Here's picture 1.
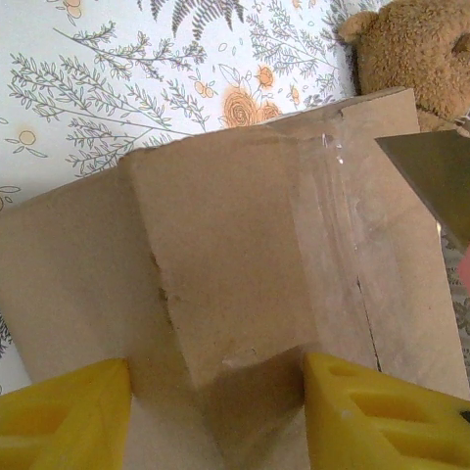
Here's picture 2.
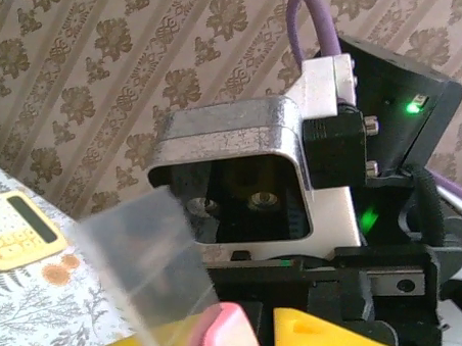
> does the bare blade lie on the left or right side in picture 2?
left
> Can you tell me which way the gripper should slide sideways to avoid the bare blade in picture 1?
left
